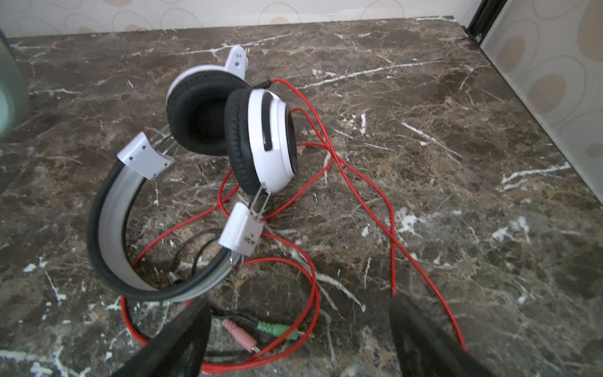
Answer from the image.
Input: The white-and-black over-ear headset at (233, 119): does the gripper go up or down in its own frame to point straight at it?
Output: It's up.
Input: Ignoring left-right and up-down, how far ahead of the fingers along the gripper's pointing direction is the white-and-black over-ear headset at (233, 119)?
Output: 12.0 cm or so.
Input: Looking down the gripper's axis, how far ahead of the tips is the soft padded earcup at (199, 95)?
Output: 16.1 cm in the pointing direction.
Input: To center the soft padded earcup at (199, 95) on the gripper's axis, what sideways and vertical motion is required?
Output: Move 9.6 cm left and 6.9 cm up.
